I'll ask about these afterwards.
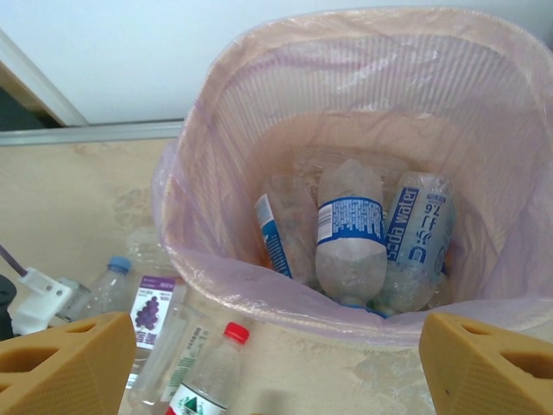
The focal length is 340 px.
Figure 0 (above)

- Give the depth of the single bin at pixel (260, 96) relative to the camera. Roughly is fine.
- 32 centimetres
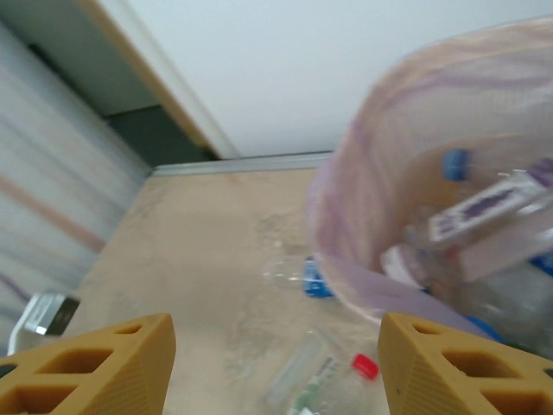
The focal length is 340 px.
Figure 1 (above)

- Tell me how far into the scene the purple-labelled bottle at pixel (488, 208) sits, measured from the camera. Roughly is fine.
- 24 centimetres
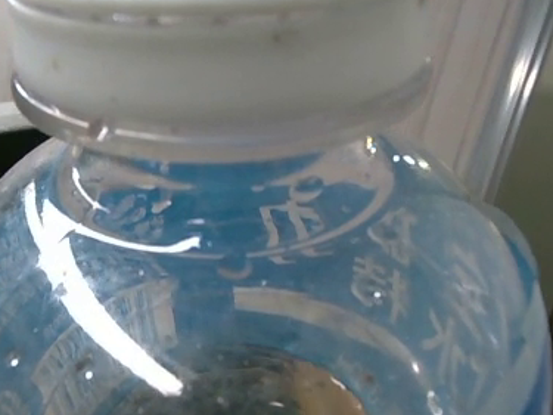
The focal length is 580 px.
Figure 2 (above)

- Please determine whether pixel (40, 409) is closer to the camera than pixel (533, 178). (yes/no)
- yes
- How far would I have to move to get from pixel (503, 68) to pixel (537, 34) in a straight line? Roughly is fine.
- 6 centimetres
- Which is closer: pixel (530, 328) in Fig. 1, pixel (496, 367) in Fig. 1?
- pixel (496, 367) in Fig. 1
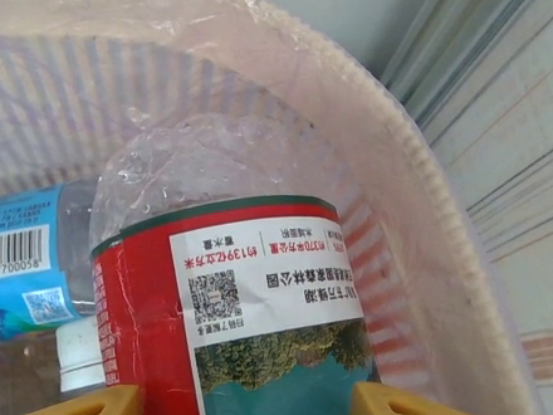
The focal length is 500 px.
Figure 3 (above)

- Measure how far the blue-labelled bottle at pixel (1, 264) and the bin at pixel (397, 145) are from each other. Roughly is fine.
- 11 centimetres
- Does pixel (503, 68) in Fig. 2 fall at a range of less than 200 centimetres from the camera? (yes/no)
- yes
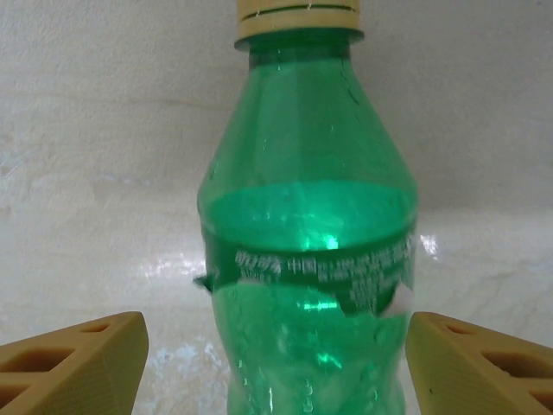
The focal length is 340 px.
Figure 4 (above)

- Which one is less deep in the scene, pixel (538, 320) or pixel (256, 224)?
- pixel (256, 224)
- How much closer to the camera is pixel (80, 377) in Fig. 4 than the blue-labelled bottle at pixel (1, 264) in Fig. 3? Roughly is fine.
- 7 centimetres
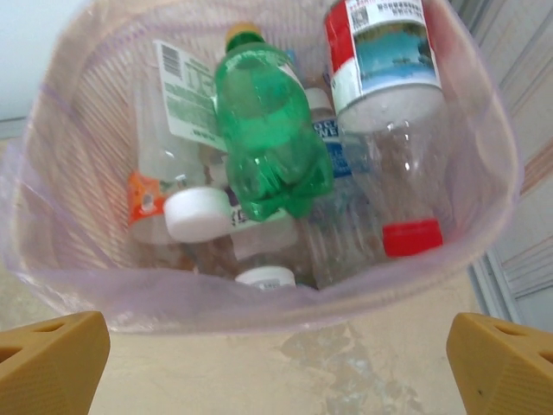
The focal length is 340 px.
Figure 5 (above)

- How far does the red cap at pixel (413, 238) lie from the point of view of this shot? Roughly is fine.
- 18 centimetres
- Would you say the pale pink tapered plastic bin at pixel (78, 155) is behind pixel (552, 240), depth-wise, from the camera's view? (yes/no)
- no
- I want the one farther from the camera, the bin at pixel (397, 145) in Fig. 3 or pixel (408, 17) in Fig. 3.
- pixel (408, 17) in Fig. 3
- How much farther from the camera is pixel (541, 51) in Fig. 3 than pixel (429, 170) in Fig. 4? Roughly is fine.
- 20 centimetres
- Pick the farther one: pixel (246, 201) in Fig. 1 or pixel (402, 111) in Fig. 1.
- pixel (246, 201) in Fig. 1
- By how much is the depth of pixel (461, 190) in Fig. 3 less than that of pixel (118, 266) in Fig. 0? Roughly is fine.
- 10 centimetres
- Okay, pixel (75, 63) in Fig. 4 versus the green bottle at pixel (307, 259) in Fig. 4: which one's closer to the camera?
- the green bottle at pixel (307, 259) in Fig. 4
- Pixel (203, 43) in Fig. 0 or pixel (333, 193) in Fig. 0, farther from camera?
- pixel (203, 43) in Fig. 0
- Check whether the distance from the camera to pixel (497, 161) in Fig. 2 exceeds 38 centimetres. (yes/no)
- yes
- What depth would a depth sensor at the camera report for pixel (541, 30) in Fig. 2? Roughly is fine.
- 89 centimetres
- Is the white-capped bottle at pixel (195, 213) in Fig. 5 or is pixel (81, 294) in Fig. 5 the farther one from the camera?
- the white-capped bottle at pixel (195, 213) in Fig. 5
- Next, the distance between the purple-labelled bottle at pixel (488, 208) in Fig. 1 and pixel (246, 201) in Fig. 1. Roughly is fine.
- 53 centimetres
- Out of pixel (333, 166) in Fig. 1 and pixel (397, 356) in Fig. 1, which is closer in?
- pixel (397, 356) in Fig. 1
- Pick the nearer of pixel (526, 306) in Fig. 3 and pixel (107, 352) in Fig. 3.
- pixel (107, 352) in Fig. 3
